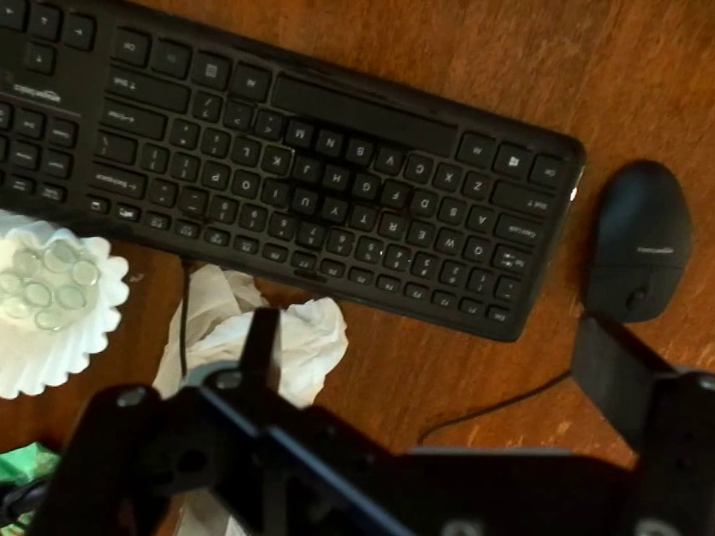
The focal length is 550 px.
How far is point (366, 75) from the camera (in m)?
0.328
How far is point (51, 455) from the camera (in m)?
0.407
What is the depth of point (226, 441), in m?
0.114
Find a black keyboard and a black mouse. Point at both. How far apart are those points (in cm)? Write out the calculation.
Black keyboard: pixel (118, 121), depth ≈ 32.3 cm
Black mouse: pixel (644, 225), depth ≈ 33.4 cm
Gap across the image ≈ 32.3 cm
Depth gap = 33.4 − 32.3 = 1.1 cm
Total distance = √(gap across the image² + depth gap²) = √(32.3² + 1.1²) = 32.3 cm
